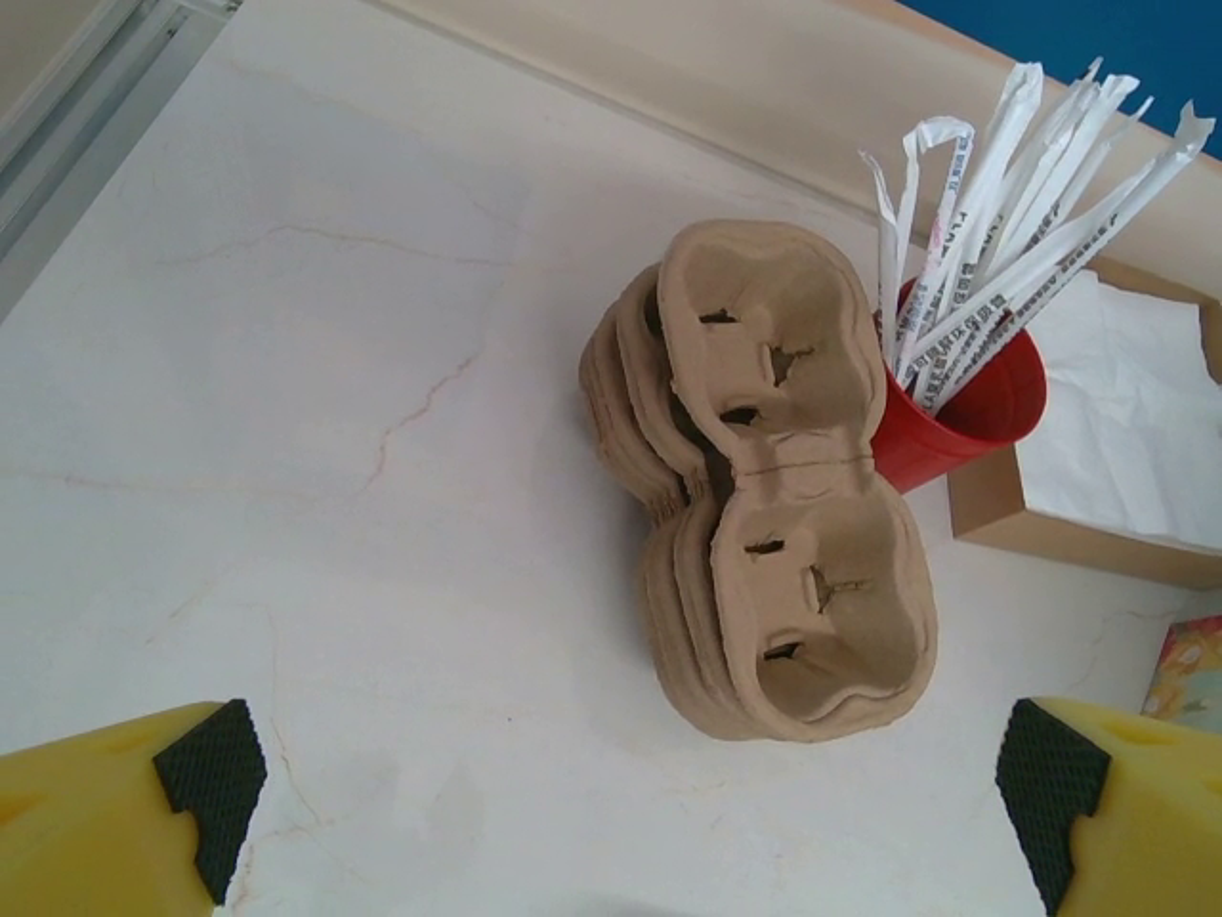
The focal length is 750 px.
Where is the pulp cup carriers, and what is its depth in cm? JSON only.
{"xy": [783, 478], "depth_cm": 30.3}
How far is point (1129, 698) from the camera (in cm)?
45.4
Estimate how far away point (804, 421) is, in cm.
34.8
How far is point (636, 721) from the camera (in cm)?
36.2
